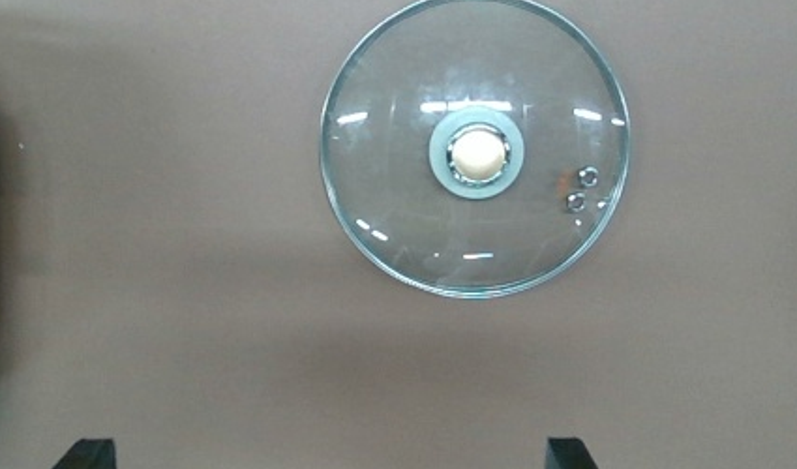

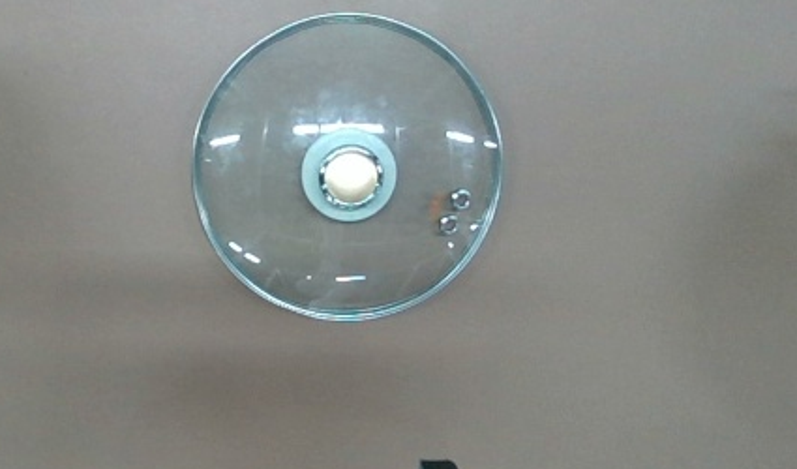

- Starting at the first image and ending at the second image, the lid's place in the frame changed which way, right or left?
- left
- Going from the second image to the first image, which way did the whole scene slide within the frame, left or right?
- right
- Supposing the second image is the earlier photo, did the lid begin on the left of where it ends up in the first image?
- yes
